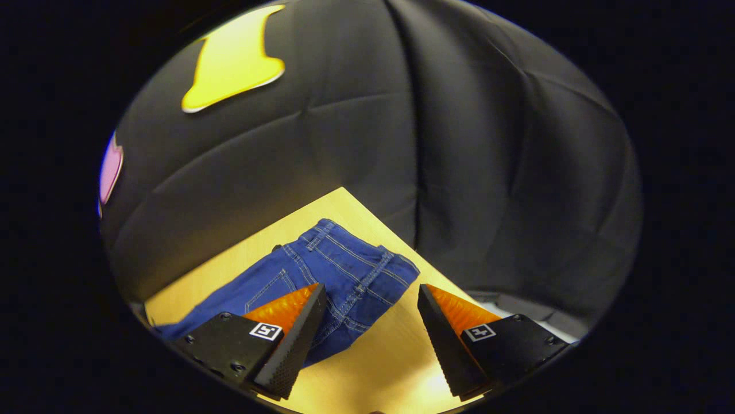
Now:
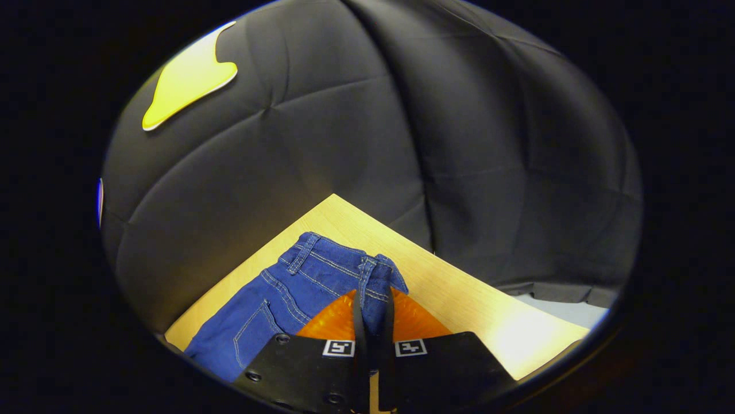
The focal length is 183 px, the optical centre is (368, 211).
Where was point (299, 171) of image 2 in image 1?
[318, 165]
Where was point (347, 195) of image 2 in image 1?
[352, 190]
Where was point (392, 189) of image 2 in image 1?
[390, 191]
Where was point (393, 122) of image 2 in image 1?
[404, 135]
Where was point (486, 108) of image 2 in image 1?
[488, 136]
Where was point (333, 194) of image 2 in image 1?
[341, 187]
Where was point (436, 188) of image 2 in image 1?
[428, 195]
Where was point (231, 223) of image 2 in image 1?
[251, 201]
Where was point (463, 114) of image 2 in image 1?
[466, 138]
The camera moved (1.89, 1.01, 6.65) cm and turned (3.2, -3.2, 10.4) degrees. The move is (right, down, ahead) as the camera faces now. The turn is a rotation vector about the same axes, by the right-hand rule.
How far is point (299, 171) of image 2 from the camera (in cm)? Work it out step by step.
Same point in image 1: (318, 165)
Lens distortion: too large to triangulate
Depth ≈ 26.7 cm
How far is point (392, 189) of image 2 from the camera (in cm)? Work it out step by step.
Same point in image 1: (390, 191)
Lens distortion: small
Corrected for the turn = (390, 191) rotated by (-3.2, 3.2, -10.4) degrees = (397, 197)
Disparity in y = 197 − 189 = 8 px, too small to triangulate
Depth ≈ 40.8 cm
